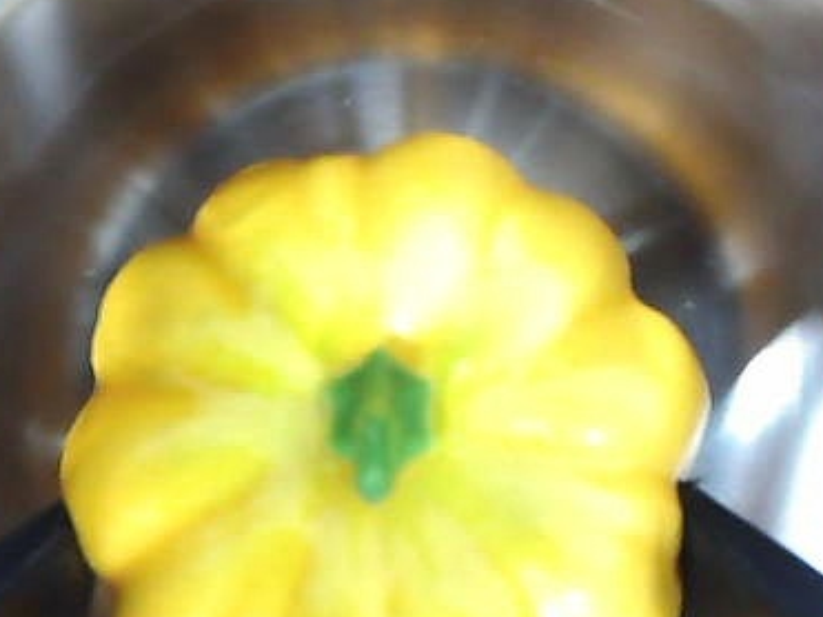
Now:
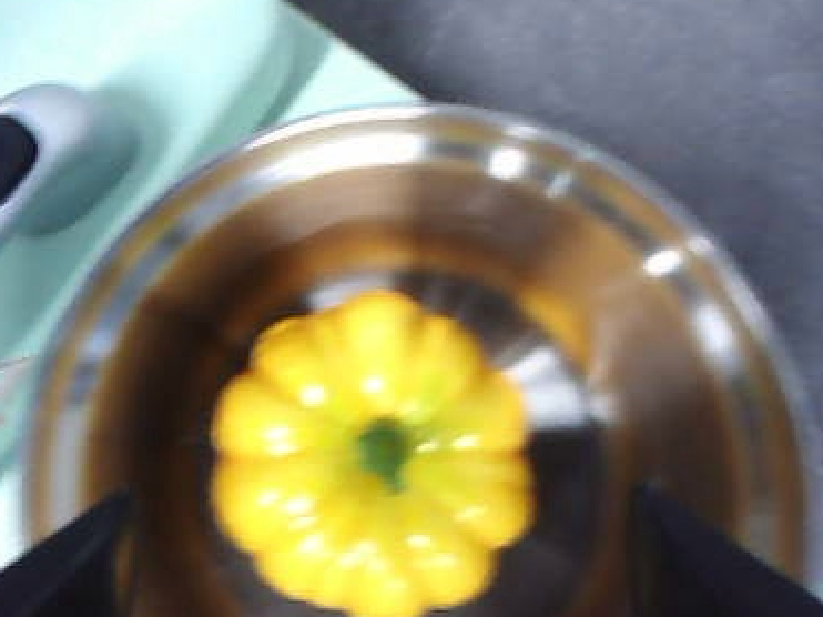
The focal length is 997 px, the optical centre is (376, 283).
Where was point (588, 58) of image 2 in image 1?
out of view
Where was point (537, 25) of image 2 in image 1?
out of view
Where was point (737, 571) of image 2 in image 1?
on the gripper
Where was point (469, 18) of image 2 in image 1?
out of view
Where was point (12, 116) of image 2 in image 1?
out of view
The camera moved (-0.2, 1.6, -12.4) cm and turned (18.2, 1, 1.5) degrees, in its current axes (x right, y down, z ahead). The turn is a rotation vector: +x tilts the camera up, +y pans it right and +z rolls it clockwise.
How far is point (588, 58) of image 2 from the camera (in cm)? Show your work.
Same point in image 1: out of view, so can't triangulate
Estimated depth: about 35.8 cm
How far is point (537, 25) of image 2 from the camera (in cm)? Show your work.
Same point in image 1: out of view, so can't triangulate
Estimated depth: about 36.0 cm
